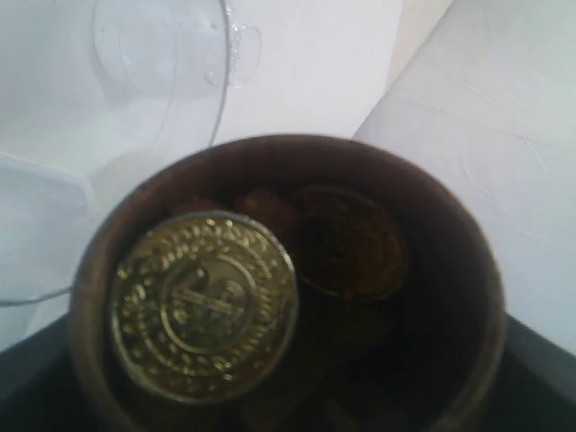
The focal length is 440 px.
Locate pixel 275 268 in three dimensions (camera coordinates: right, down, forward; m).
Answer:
(-0.002, 0.012, 0.073)

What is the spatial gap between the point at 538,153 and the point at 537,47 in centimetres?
26.8

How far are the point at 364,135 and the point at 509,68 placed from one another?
0.326 meters

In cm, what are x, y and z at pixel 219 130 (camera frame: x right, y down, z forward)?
(-6.4, -6.3, 42.3)

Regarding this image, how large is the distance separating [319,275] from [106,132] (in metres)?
0.239

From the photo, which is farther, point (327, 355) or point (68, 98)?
point (68, 98)

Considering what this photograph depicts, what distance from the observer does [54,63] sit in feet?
0.800

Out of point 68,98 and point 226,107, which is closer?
point 68,98

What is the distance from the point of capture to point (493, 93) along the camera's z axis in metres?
0.916

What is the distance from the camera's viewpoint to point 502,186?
811 millimetres

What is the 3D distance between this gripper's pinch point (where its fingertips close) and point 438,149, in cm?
84.1

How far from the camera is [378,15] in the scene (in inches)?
27.45

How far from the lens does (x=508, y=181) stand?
2.665 feet

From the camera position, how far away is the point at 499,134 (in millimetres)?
867

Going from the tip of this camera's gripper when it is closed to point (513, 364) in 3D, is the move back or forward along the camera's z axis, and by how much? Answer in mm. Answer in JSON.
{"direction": "back", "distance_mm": 52}

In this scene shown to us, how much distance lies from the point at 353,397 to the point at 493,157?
0.876 m

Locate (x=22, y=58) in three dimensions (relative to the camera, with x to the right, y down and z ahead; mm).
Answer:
(-134, -71, 228)

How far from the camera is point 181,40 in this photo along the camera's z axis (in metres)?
0.318

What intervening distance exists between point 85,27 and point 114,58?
0.089 feet

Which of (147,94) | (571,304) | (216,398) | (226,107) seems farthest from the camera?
(571,304)

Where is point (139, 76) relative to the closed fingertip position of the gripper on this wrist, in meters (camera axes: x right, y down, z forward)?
(-0.100, -0.114, 0.180)

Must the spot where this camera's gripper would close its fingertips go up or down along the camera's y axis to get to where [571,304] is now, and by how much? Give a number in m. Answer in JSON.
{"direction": "down", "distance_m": 0.129}

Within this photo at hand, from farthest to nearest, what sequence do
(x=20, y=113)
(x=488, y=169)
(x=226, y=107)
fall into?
1. (x=488, y=169)
2. (x=226, y=107)
3. (x=20, y=113)

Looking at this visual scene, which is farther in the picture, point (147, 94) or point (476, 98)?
point (476, 98)

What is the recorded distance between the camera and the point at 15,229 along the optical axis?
265 millimetres

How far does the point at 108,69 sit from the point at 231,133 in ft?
0.574

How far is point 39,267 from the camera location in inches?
11.50
